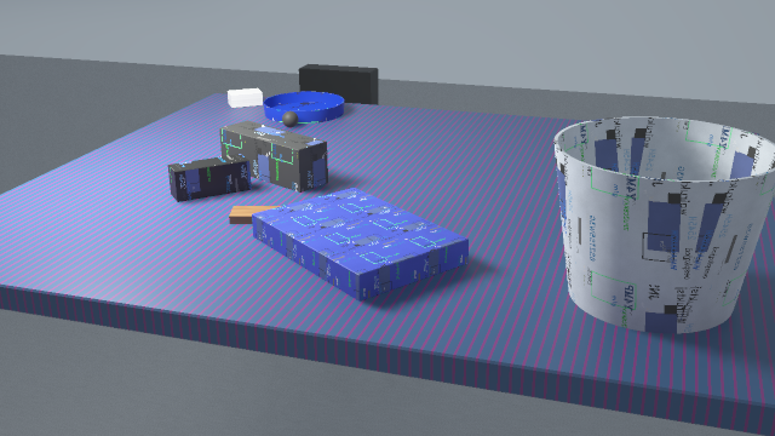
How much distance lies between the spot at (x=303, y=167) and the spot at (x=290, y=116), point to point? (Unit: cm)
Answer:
around 31cm
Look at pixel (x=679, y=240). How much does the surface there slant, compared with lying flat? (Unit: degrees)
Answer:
around 81°
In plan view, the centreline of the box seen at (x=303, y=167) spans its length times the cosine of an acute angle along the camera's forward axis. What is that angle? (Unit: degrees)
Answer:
around 48°
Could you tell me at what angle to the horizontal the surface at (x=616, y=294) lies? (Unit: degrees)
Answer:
around 81°
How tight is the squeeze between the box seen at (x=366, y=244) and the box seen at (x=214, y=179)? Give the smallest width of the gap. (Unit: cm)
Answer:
around 15cm
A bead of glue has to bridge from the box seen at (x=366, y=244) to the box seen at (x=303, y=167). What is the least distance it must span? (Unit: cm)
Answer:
around 9cm
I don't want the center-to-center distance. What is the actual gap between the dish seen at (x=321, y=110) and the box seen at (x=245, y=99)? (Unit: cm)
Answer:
around 3cm
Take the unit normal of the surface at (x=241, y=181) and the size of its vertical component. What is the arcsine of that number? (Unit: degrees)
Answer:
around 0°
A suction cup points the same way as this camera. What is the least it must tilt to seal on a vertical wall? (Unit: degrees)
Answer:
around 22°
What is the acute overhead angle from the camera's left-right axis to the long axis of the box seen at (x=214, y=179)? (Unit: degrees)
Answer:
around 27°
